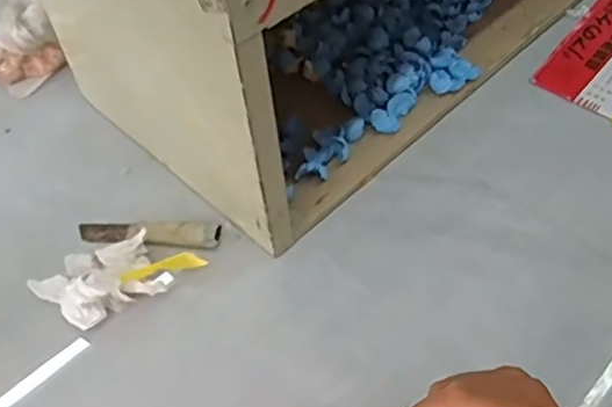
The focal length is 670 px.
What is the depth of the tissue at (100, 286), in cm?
50.4
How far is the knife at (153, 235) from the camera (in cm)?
54.8
